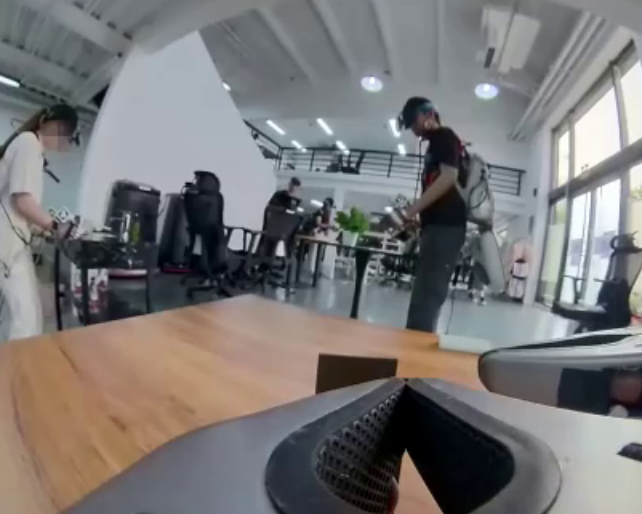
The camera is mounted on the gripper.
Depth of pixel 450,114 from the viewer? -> The camera is 202.3 in from pixel 450,114.
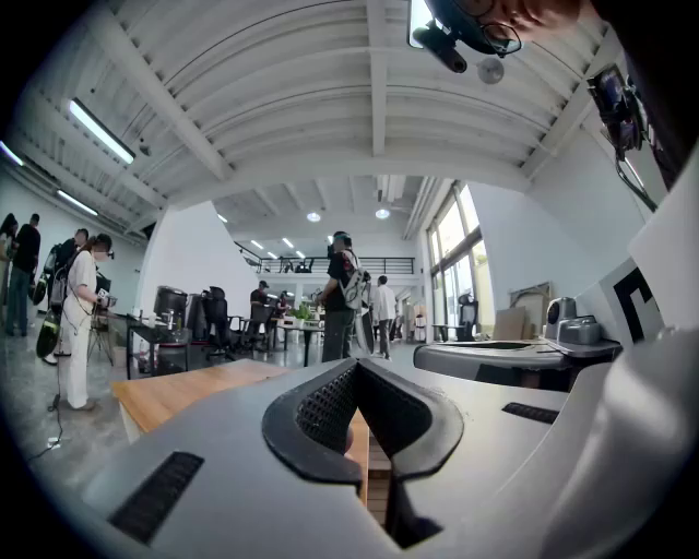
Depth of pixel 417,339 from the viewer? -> The camera is 208.4 in from pixel 417,339.
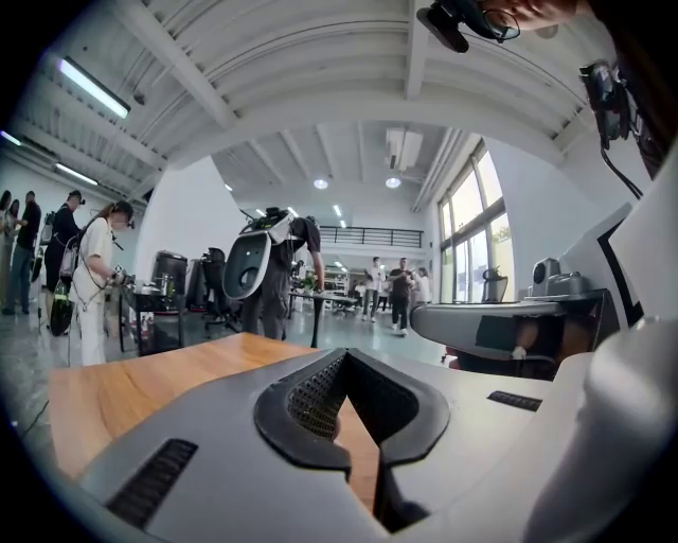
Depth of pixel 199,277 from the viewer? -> The camera is 98.7 in from pixel 199,277.
